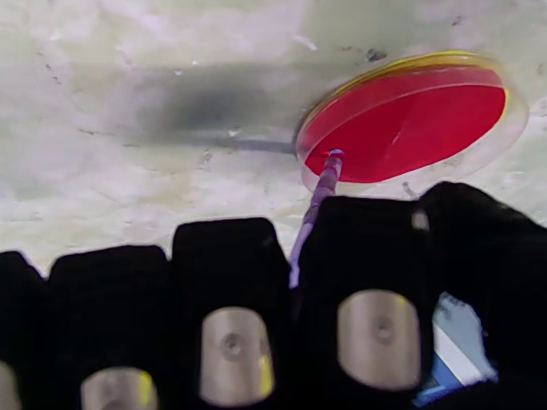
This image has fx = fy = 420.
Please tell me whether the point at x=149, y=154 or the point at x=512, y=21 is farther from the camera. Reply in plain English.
Seen from the camera, of the point at x=149, y=154 and the point at x=512, y=21 the further one is the point at x=149, y=154.
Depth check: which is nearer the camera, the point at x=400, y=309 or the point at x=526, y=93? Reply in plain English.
Of the two, the point at x=400, y=309 and the point at x=526, y=93, the one nearest the camera is the point at x=400, y=309.
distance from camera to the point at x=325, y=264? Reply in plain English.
The distance between the lens and the point at x=325, y=264 is 6.6 centimeters.
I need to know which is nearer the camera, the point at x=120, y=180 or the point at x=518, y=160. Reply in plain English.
When the point at x=120, y=180 and the point at x=518, y=160 are compared by distance to the camera, the closer is the point at x=120, y=180.
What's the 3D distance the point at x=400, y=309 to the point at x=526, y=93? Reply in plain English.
Straight-line distance, the point at x=400, y=309 to the point at x=526, y=93: 15.1 centimeters.
